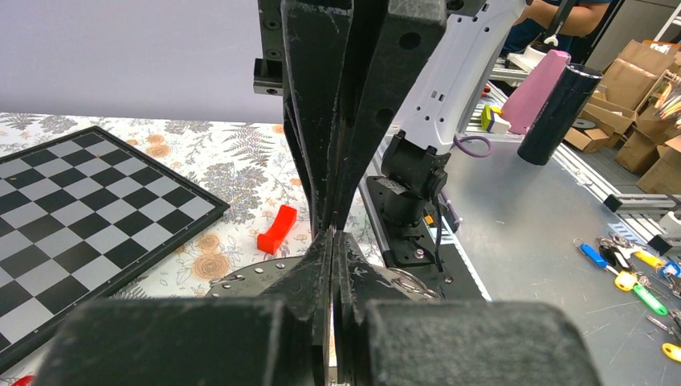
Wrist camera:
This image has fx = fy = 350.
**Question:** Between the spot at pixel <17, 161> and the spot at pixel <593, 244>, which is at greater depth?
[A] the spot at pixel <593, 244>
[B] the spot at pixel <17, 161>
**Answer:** A

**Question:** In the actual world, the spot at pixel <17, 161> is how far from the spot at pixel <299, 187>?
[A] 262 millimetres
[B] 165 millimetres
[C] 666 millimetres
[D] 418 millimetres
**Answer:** D

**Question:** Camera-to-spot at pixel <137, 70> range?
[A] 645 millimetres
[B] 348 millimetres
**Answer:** A

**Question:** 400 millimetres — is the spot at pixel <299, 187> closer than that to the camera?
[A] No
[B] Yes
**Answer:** A

